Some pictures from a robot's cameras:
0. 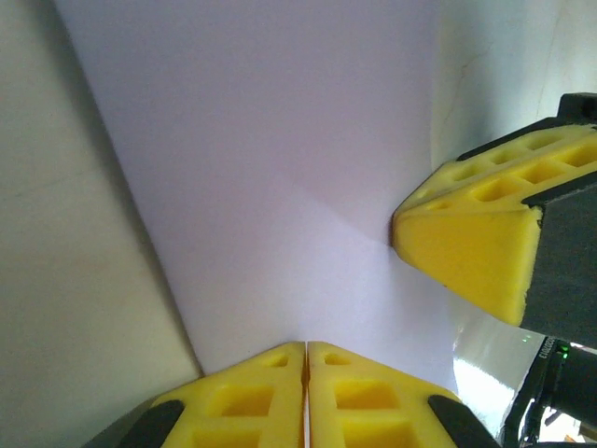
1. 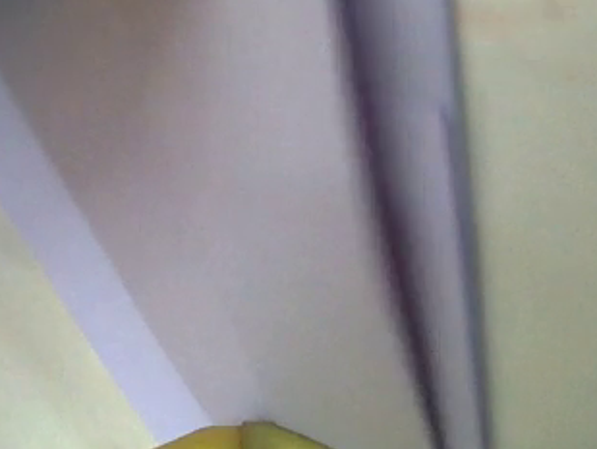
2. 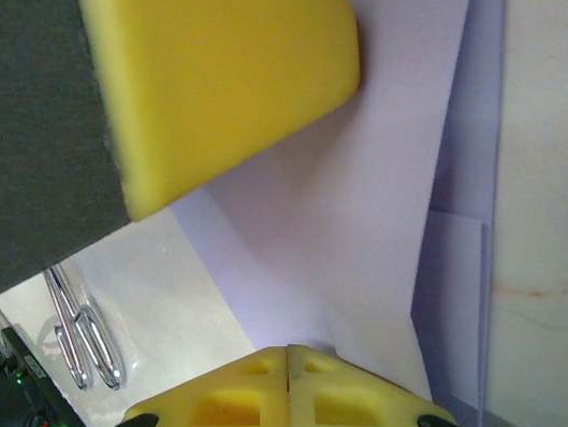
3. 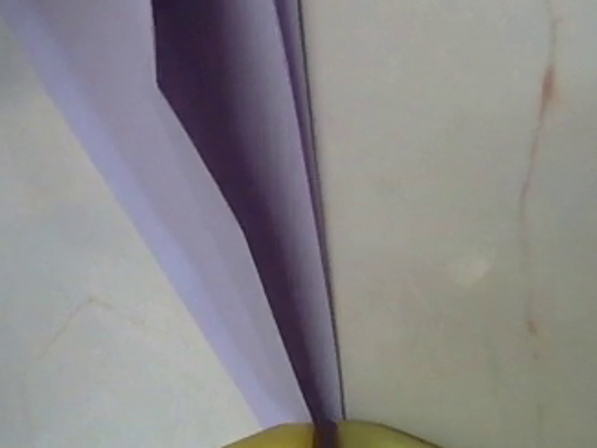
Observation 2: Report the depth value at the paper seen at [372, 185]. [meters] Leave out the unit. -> 0.077
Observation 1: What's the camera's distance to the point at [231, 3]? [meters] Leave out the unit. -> 0.075
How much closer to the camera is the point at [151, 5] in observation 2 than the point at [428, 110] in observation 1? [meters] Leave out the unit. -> 0.021
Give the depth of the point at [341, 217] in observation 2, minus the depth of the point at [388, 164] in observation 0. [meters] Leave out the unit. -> -0.025
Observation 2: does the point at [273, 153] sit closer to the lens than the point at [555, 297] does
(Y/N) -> N
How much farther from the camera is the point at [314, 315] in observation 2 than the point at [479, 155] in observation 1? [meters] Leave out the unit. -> 0.035
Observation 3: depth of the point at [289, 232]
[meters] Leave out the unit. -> 0.091
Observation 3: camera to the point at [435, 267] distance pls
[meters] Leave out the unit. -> 0.076
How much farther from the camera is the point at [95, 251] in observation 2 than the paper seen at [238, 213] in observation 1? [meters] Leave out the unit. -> 0.110
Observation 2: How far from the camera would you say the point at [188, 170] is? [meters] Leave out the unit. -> 0.049
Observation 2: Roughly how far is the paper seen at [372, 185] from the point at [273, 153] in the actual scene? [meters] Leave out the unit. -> 0.026
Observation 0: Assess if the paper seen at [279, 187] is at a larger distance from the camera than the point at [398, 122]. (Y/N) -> N
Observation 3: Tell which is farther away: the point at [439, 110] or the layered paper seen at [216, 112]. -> layered paper seen at [216, 112]
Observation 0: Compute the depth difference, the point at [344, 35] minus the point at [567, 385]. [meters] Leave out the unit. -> -0.238
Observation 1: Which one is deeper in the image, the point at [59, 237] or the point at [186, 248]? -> point at [59, 237]
